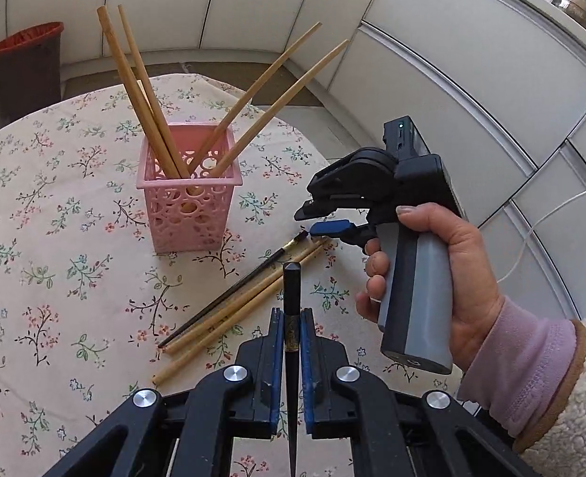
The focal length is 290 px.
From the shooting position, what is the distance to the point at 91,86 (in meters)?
0.77

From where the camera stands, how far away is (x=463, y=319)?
16.0 centimetres

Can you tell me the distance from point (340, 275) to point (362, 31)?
2.964 feet

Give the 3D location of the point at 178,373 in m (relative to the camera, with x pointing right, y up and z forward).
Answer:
(-0.094, -0.110, 0.206)

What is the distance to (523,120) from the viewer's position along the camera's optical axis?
0.48 metres

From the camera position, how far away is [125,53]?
2.726 feet

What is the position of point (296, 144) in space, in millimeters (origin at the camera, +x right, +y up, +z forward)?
(5, 145, 433)

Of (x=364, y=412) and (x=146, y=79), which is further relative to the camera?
(x=146, y=79)

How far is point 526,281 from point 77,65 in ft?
5.34

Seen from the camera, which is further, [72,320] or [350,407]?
[72,320]

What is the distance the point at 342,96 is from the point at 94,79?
3.156ft

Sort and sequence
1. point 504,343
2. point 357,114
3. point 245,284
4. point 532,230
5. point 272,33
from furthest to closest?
point 272,33 > point 357,114 > point 532,230 > point 245,284 > point 504,343

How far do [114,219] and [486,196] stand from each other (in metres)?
0.78

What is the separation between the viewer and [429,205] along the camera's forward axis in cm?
17.3

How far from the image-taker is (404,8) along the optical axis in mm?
628

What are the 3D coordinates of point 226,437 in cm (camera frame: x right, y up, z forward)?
(-1.6, -4.7, 5.6)

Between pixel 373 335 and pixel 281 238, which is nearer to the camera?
pixel 373 335

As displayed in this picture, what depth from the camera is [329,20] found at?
2.907ft

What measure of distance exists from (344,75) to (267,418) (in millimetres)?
1090

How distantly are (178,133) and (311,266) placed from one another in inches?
7.47

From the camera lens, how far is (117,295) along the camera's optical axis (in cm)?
22.4

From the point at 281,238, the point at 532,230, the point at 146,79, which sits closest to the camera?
the point at 146,79

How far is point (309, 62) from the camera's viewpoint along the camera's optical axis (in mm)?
1061
